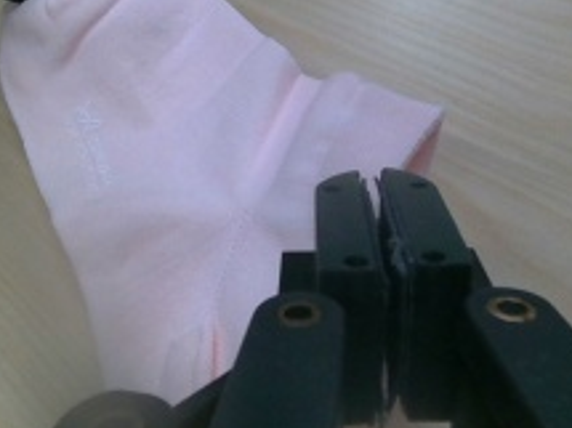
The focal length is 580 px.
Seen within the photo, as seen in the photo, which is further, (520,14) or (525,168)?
(520,14)

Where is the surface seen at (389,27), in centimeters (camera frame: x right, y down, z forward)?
(3.8, -6.8, 20.7)

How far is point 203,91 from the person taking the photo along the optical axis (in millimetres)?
187

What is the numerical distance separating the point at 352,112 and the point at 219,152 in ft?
0.134

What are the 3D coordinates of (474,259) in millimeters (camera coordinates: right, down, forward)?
(27, 6, 81)

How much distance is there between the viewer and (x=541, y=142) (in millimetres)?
164

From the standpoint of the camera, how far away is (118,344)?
0.135m

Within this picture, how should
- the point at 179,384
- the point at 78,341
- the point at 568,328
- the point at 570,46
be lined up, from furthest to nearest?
1. the point at 570,46
2. the point at 78,341
3. the point at 179,384
4. the point at 568,328

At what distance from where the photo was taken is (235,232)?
0.483ft

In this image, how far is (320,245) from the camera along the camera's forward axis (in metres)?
0.081

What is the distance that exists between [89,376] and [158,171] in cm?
6.0

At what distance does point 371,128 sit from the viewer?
16.2cm

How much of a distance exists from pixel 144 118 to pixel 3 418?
0.092m

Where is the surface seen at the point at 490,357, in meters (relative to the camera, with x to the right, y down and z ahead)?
(0.023, 0.016, 0.063)

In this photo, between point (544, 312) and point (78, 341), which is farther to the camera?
point (78, 341)

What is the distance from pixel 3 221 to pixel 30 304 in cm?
3.4

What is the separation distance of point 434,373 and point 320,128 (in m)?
0.100

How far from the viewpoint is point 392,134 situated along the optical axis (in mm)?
159

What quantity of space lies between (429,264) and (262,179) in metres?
0.092

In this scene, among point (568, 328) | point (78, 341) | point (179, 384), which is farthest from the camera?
point (78, 341)

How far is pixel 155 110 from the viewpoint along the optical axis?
7.30 inches

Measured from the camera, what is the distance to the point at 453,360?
0.077m

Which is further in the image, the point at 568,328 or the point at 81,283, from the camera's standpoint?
the point at 81,283
